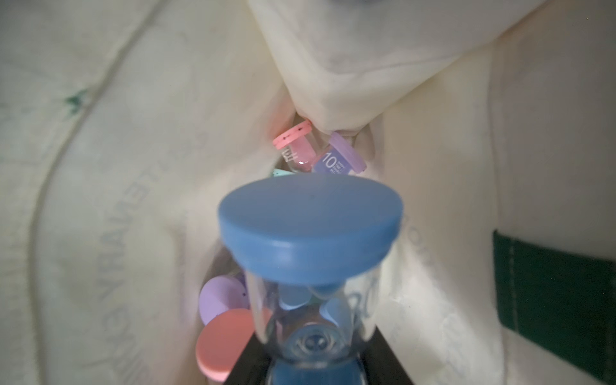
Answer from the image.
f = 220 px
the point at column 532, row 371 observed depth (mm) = 81
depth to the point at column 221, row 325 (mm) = 159
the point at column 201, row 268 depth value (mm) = 173
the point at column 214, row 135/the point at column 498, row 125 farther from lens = point at column 214, row 135
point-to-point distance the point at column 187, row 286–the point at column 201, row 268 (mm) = 16
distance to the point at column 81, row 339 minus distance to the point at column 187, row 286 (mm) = -63
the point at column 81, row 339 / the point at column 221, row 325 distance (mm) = 78
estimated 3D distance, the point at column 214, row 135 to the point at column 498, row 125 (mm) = 136
